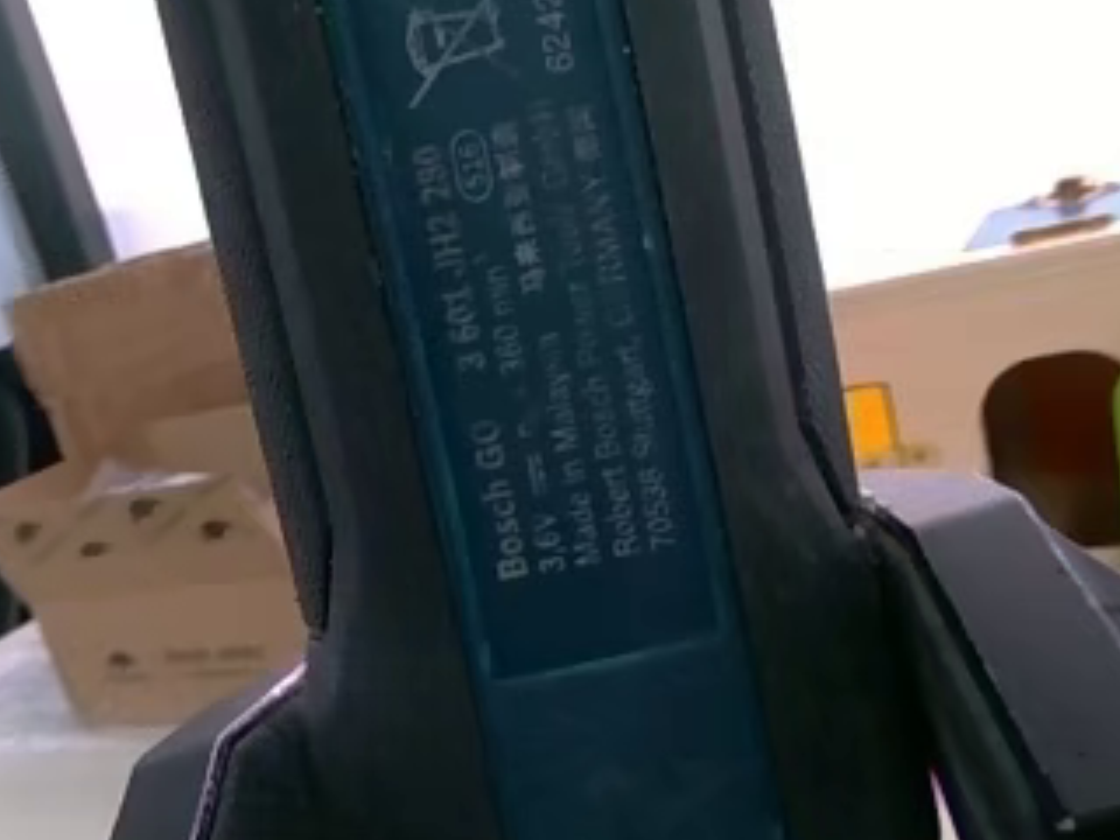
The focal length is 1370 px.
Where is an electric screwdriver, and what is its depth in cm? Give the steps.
Position in the image: (621, 750)
Endpoints: (277, 489), (833, 377)
Size in pixels = sqrt((833 - 277)**2 + (489 - 377)**2) = 567 px
Physical size ~ 3.1 cm
Distance = focal length * physical size / size in pixels = 1370 * 3.1 / 567 = 7.5 cm
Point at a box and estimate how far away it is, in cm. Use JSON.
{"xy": [138, 547], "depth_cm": 53.8}
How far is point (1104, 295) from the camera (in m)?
0.384
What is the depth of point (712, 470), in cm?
7.0
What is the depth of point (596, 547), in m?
0.070
